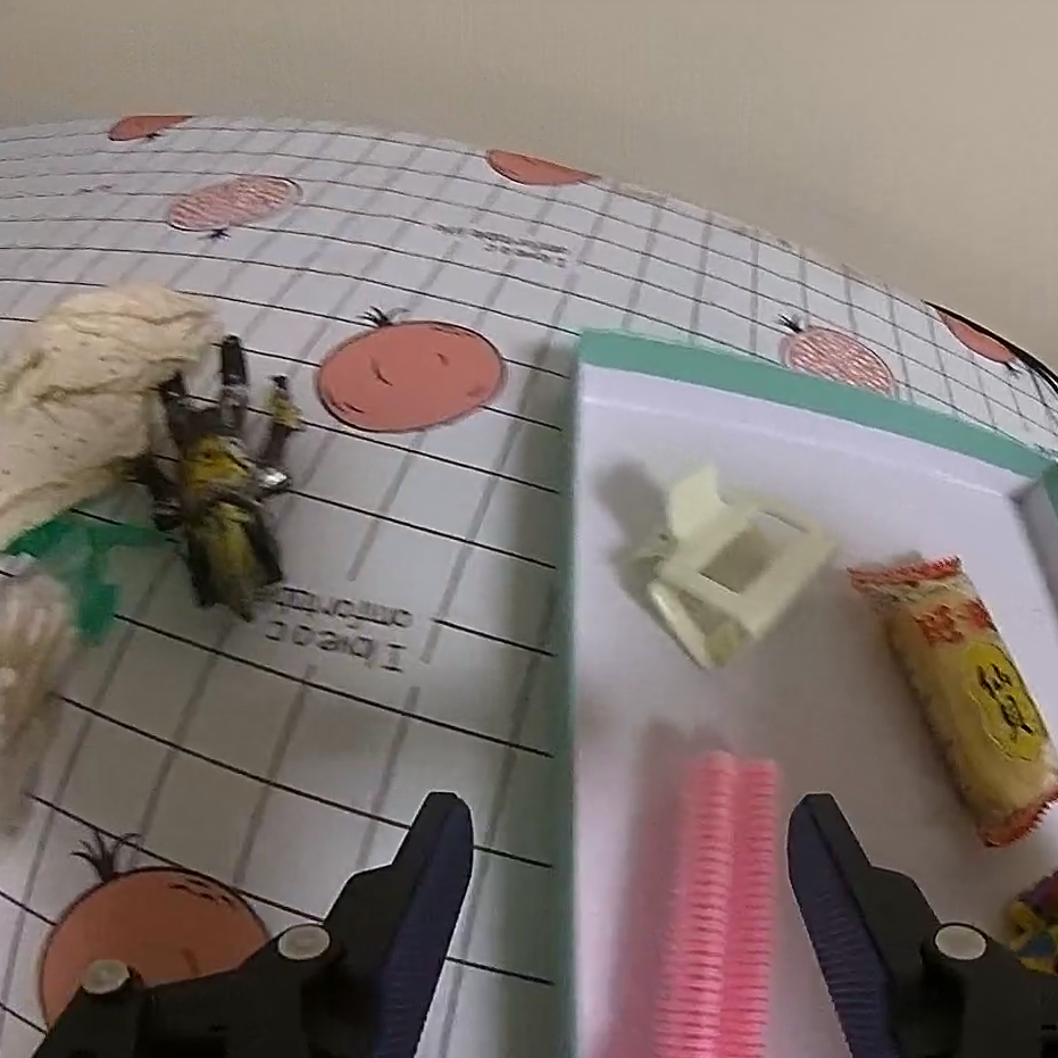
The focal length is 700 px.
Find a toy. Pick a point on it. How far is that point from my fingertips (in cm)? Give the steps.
Where the fingertips would meet: pixel (623, 812), depth ≈ 13.1 cm
Toy: pixel (726, 581), depth ≈ 18.7 cm
Forward = object depth − fingertip depth = 18.7 − 13.1 = 5.6 cm
Right of the fingertips ≈ 2.8 cm
Down from the fingertips ≈ -4.8 cm
Straight-line distance = √(forward² + right² + down²) = √(5.6² + 2.8² + (-4.8)²) = 7.9 cm
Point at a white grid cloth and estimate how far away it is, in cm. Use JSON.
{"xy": [265, 760], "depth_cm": 16.0}
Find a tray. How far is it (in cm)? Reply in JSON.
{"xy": [643, 689], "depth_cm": 19.6}
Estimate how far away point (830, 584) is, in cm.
23.3
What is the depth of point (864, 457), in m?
0.27
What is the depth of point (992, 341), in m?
0.39
